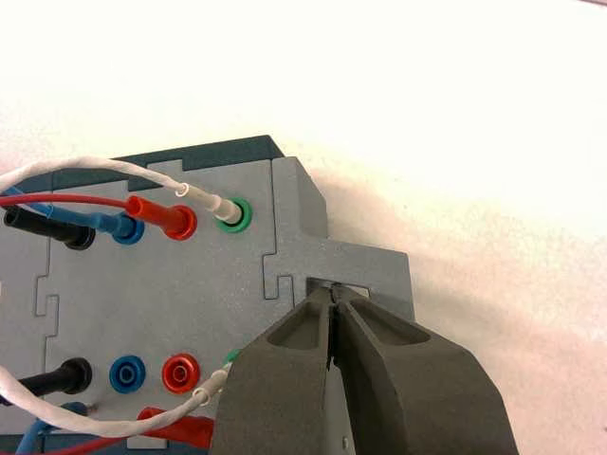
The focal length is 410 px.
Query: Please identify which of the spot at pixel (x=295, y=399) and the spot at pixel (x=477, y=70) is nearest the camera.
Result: spot at pixel (x=295, y=399)
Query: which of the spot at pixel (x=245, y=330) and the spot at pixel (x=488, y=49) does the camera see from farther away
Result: spot at pixel (x=488, y=49)
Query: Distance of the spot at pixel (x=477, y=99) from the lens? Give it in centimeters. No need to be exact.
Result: 23
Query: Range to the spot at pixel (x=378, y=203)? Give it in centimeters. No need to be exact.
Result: 23
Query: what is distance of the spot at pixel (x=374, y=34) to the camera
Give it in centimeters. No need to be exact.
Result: 25
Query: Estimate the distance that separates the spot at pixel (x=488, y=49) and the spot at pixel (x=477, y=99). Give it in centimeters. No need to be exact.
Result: 3
